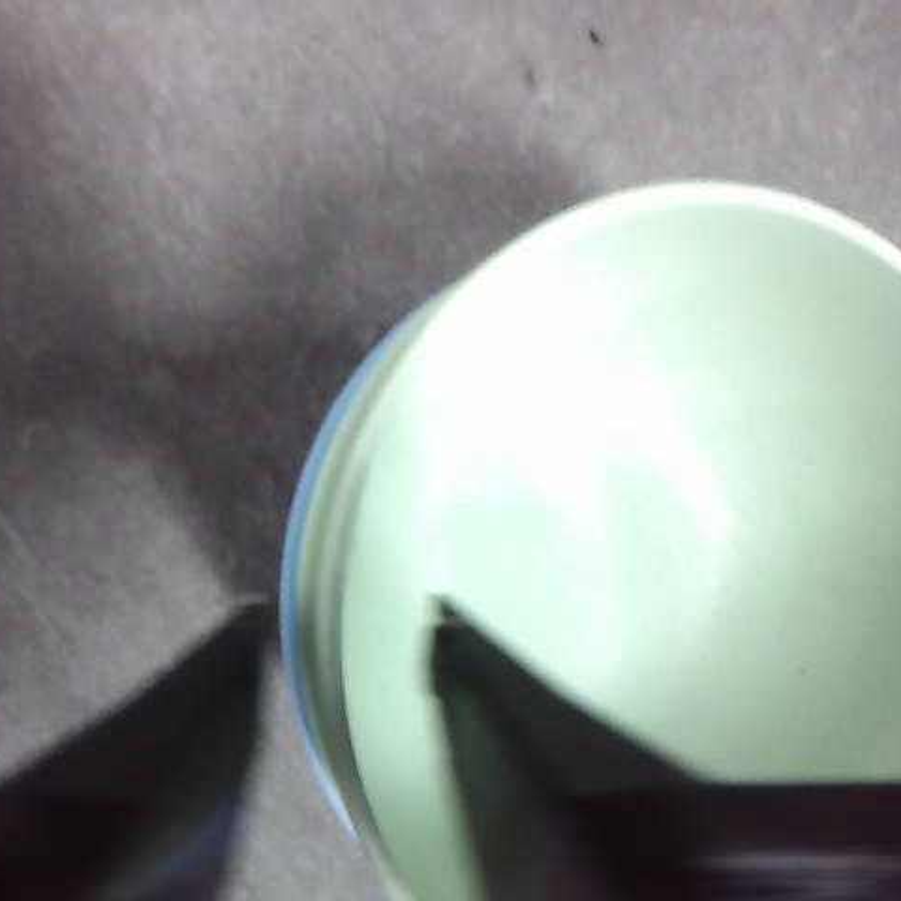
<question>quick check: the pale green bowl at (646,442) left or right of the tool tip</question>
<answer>Right.</answer>
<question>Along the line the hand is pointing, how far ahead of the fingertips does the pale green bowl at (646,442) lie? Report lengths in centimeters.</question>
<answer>7.2cm.</answer>
